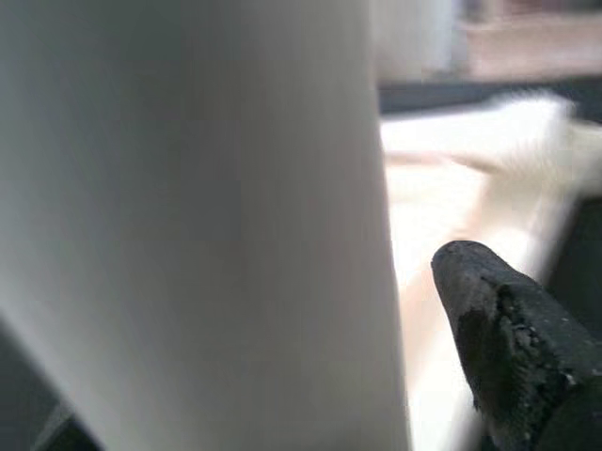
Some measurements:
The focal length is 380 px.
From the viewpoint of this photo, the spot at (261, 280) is 3in away.
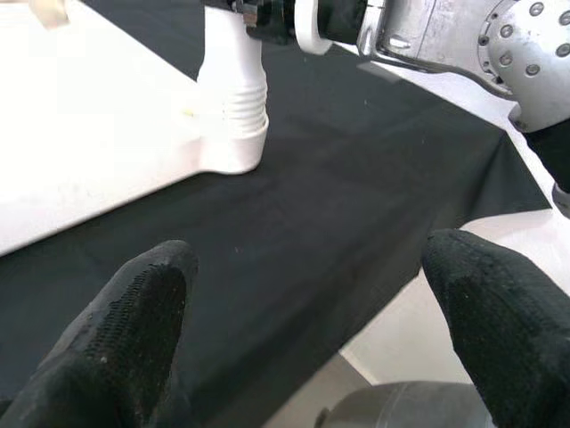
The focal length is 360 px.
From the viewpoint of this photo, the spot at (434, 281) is 4in away.
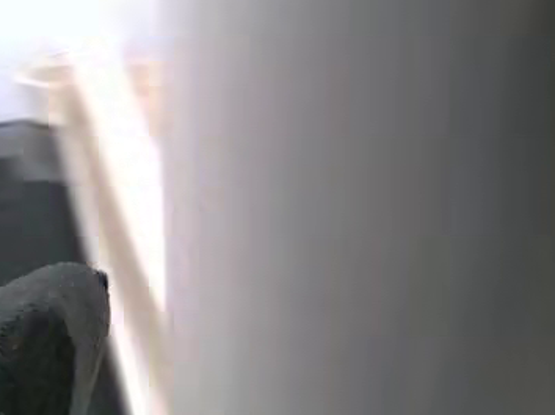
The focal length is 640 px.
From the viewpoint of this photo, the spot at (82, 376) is 3in away.
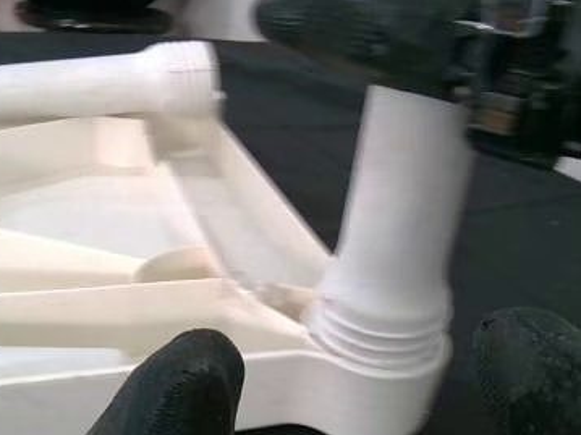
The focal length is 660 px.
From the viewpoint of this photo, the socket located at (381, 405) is 10in away.
